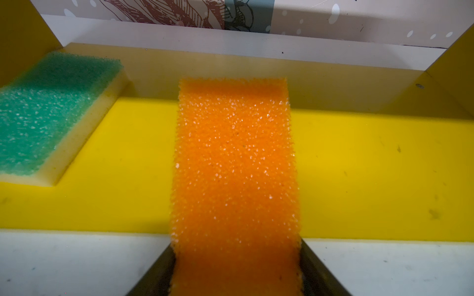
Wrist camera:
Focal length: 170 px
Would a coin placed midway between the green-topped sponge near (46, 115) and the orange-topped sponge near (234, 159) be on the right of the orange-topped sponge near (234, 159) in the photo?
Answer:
no
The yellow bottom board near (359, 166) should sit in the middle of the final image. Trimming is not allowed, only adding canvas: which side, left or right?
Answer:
right
